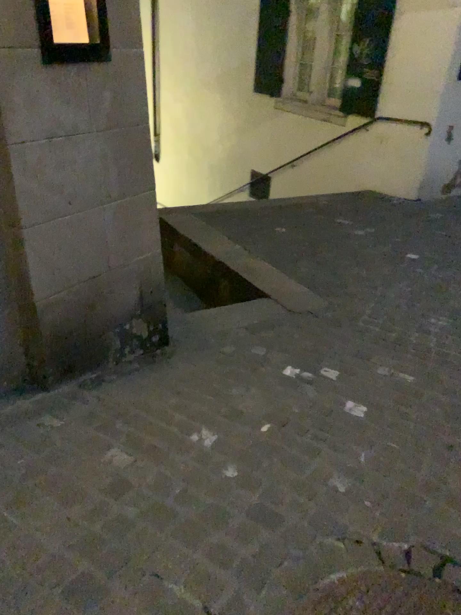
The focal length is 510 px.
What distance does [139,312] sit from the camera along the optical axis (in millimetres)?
2609

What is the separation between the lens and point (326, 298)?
355 centimetres

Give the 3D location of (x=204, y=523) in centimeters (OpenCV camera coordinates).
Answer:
(-8, 71, 164)

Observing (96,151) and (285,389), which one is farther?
(285,389)

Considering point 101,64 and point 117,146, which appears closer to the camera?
point 101,64

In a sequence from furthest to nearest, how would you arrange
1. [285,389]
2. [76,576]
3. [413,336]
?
[413,336], [285,389], [76,576]

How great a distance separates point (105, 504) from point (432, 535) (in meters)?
1.09

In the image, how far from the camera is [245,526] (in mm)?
1664

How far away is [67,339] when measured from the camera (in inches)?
87.8

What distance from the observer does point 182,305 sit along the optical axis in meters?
4.32

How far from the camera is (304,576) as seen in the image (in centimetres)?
152

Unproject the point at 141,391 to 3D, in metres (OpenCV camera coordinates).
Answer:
(-0.40, 0.41, 2.34)

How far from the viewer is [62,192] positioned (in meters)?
2.00

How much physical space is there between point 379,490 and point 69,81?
1909 mm

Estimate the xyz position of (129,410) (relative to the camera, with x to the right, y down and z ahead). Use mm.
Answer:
(-423, 466, 2174)

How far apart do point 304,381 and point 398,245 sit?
2524 mm

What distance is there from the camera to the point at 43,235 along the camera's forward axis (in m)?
1.99

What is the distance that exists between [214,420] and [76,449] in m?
0.59

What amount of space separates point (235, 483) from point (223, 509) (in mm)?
142

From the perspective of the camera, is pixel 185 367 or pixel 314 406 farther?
pixel 185 367

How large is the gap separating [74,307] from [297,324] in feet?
4.83

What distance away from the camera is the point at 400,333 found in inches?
123

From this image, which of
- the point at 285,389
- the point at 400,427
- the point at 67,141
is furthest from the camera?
the point at 285,389
